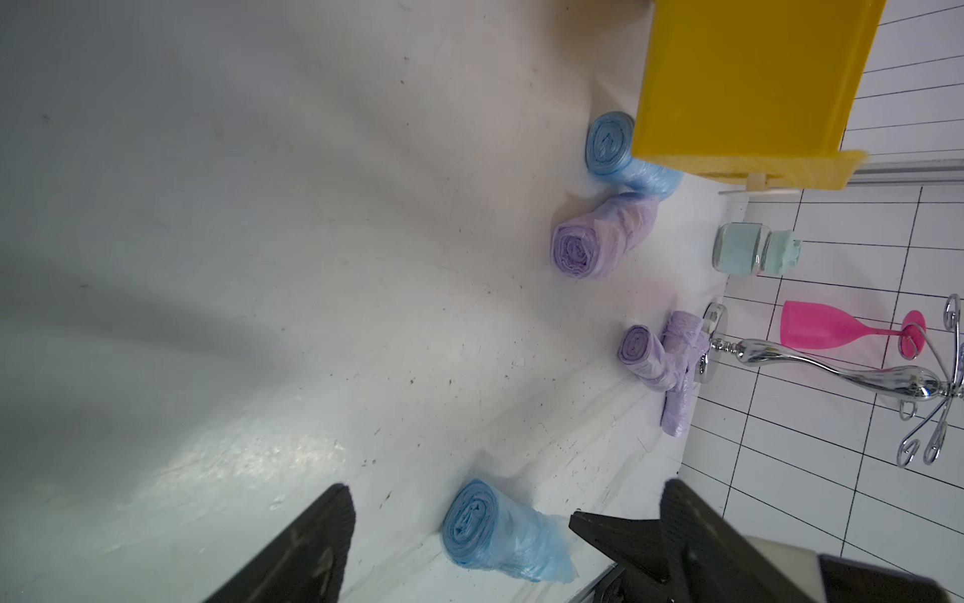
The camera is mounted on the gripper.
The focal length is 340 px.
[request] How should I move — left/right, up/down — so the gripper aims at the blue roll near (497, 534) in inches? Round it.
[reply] left: 0 inches, down: 4 inches
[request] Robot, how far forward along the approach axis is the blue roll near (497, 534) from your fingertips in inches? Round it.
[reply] 2 inches
